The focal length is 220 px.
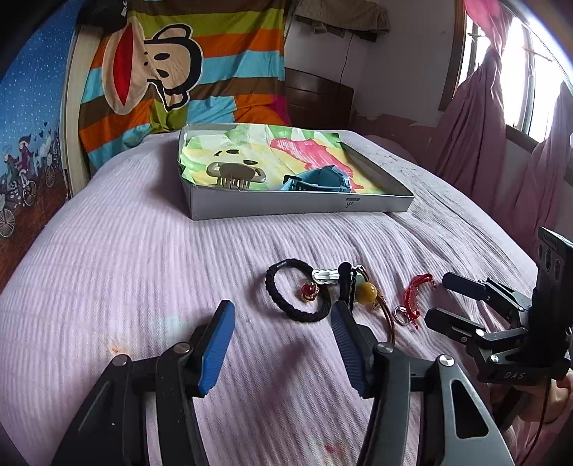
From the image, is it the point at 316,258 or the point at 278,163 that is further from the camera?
the point at 278,163

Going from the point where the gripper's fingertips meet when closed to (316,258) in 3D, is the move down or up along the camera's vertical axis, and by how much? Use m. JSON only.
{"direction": "up", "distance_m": 0.027}

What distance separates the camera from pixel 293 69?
4.038 ft

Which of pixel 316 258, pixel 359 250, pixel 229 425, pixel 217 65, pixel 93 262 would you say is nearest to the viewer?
pixel 229 425

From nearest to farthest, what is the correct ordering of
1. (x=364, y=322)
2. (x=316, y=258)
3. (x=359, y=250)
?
1. (x=364, y=322)
2. (x=316, y=258)
3. (x=359, y=250)

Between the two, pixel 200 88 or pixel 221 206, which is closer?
pixel 221 206

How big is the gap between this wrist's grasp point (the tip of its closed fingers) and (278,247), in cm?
6.7

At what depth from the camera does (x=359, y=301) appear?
163mm

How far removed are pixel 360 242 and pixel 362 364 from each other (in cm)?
16.6

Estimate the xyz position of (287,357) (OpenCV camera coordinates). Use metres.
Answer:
(0.002, 0.058, 0.110)

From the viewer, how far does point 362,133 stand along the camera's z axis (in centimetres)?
150.4

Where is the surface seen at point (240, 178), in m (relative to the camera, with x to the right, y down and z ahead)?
(-0.041, -0.069, 0.201)

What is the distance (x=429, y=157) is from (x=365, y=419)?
1326 millimetres

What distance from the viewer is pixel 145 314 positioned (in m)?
0.097

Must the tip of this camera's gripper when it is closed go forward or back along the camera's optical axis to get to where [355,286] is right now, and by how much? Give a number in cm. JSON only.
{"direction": "forward", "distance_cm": 3.4}

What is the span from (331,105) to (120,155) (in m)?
1.650

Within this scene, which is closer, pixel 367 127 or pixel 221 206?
pixel 221 206

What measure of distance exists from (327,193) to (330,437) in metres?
0.216

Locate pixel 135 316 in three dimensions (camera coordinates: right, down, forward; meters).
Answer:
(-0.078, 0.035, 0.094)

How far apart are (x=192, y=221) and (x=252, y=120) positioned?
1.144m

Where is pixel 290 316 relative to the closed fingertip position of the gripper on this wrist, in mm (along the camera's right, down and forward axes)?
(5, 6, 2)

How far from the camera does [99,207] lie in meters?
0.135

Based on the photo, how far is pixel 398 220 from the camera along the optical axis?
0.307m

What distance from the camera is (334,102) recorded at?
1462mm

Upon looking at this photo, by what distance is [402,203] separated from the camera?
0.312 meters

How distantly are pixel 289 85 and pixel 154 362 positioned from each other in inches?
69.36

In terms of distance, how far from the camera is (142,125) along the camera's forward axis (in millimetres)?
835
